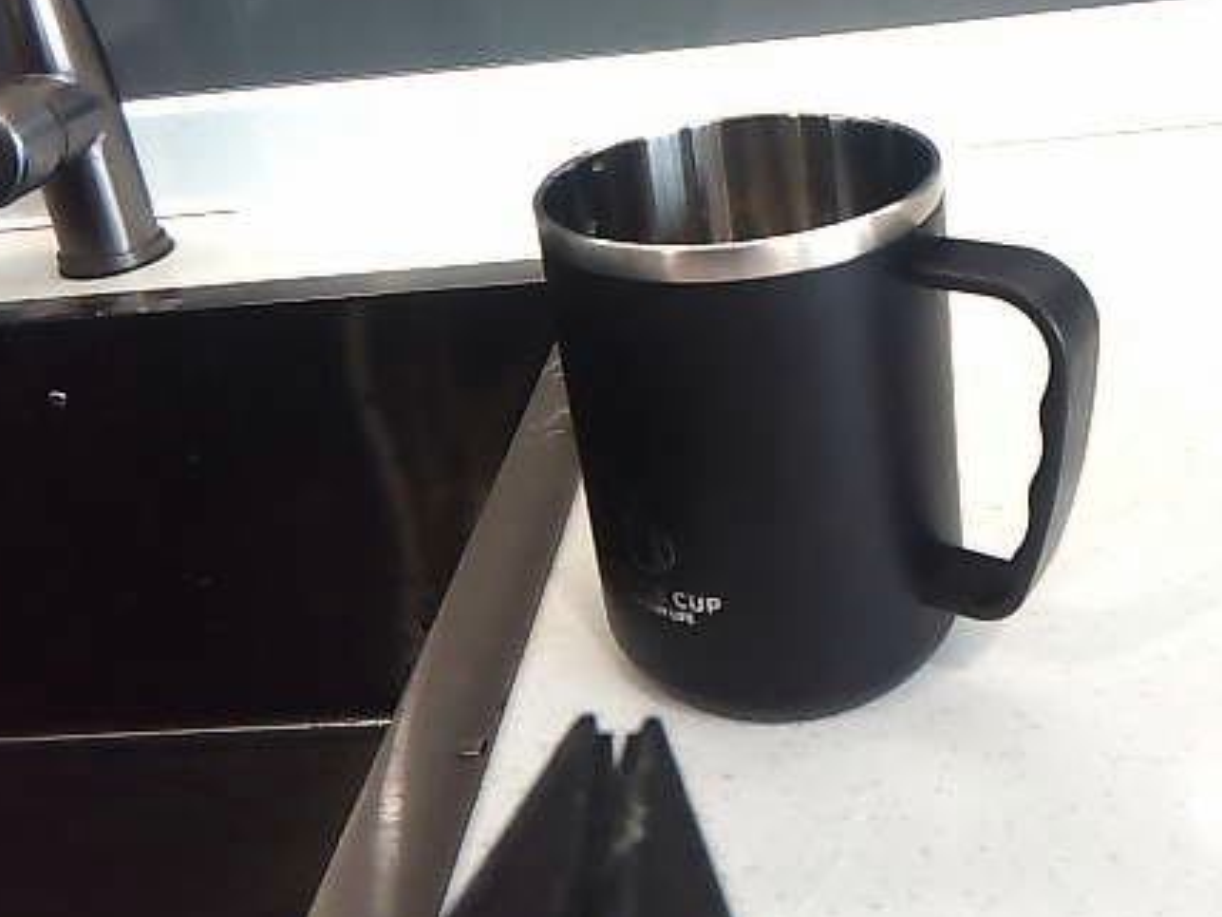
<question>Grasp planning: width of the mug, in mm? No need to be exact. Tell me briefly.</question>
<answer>Width-wise, the mug comes in at 105mm.</answer>
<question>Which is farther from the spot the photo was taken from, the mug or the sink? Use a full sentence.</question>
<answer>Ranking the mug and the sink by depth, the farther comes out as the sink.</answer>
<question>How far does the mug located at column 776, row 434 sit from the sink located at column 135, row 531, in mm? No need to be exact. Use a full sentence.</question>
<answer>As the crow flies, the sink to the mug is 397mm.</answer>
